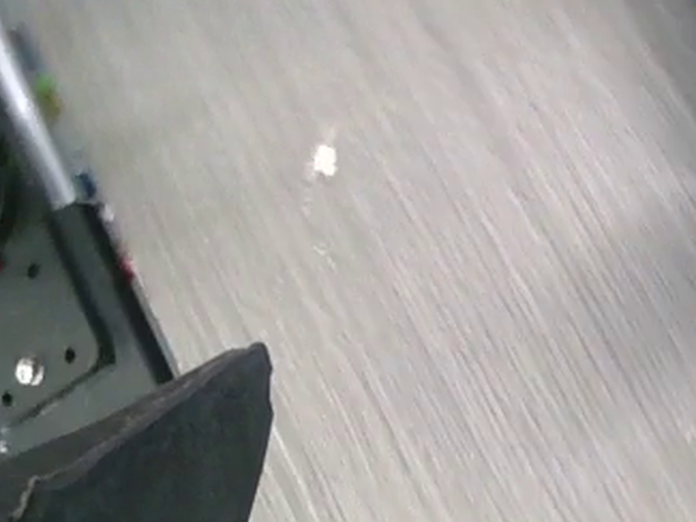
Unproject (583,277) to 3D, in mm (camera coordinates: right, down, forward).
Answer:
(80, 5, 306)

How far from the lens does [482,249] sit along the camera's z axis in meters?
0.33

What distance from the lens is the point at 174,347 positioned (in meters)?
0.40

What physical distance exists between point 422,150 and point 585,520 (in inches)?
5.62

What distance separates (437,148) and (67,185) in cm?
16.6

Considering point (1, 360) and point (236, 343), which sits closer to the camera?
point (236, 343)

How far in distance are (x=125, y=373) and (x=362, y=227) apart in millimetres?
118

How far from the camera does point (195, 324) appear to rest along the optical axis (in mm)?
390

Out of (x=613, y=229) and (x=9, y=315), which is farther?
(x=9, y=315)

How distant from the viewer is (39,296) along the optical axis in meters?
0.41

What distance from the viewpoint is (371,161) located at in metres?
0.35

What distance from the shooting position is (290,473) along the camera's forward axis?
14.48 inches

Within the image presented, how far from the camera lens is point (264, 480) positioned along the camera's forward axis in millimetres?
374

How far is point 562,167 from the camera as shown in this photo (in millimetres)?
310

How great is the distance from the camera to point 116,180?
409 mm

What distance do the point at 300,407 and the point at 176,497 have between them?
24.9 cm

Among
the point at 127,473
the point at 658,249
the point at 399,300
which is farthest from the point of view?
the point at 399,300

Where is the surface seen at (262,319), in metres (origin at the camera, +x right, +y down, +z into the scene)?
(-0.031, 0.023, 0.374)

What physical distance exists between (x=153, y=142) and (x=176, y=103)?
1.9 centimetres

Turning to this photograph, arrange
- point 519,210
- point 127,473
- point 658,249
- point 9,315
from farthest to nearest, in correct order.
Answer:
point 9,315, point 519,210, point 658,249, point 127,473

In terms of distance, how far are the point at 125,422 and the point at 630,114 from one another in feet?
0.74

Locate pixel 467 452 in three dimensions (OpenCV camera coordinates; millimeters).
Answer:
(43, 69, 330)

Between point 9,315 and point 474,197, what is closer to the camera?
point 474,197
